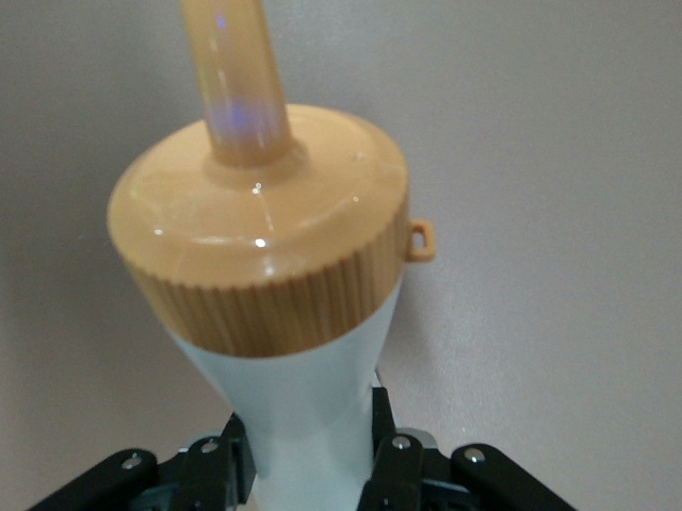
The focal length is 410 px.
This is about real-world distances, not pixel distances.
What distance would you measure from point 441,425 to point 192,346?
15.1cm

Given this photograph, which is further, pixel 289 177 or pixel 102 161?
pixel 102 161

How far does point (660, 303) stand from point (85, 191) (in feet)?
1.12

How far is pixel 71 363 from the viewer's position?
0.816ft

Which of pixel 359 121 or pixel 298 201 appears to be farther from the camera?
pixel 359 121

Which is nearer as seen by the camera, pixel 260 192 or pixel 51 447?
pixel 260 192

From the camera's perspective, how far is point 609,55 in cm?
23.3

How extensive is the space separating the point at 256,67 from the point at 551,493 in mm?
237

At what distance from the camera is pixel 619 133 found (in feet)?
0.75

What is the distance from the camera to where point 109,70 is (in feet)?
0.85

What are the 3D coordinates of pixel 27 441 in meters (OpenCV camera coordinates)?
(-0.192, 0.112, 0.248)

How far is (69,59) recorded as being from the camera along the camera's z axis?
0.855 feet

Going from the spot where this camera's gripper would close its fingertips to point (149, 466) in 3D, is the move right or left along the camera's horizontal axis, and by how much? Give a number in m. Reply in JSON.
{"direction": "left", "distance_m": 0.040}

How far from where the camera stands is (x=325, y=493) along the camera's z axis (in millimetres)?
136

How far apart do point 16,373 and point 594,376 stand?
1.114 feet

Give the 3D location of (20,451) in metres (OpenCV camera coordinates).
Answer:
(-0.196, 0.118, 0.248)

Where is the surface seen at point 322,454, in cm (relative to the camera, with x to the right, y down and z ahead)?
(-0.7, 6.2, 13.0)

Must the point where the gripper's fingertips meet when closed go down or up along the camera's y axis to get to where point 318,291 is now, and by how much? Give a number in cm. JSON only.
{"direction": "up", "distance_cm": 4.7}

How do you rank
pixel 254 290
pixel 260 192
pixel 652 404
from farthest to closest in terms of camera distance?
1. pixel 652 404
2. pixel 260 192
3. pixel 254 290

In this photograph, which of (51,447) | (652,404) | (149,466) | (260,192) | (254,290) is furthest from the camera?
(51,447)

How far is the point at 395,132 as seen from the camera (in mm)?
240

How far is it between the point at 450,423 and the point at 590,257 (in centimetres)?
12.1

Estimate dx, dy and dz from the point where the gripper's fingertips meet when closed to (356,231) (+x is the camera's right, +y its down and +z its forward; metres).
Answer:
(0.017, -0.071, 0.024)

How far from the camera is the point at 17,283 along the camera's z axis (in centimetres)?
25.5

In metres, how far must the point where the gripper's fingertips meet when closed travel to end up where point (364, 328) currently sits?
0.06

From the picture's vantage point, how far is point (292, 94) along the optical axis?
247 mm
